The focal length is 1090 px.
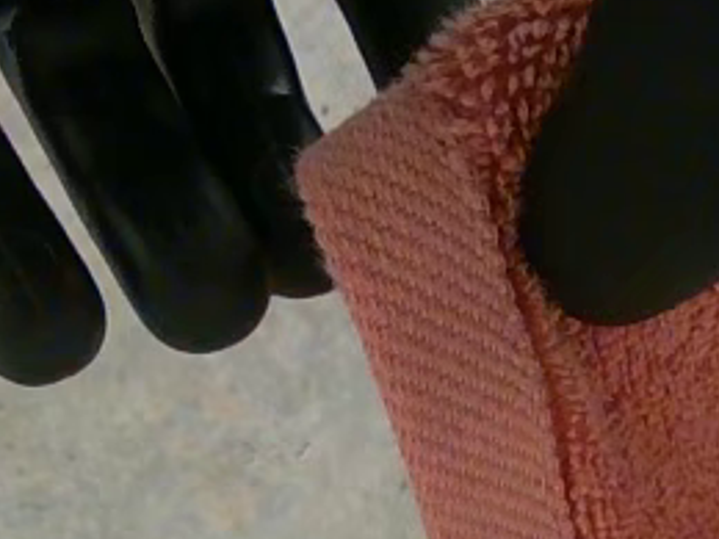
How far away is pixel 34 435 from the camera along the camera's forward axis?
606mm

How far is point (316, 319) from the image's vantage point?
636 millimetres

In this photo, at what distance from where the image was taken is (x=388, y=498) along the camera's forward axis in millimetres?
643

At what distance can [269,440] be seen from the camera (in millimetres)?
628

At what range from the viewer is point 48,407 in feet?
1.992

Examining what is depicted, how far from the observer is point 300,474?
2.070 feet

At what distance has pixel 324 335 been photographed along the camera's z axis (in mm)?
636
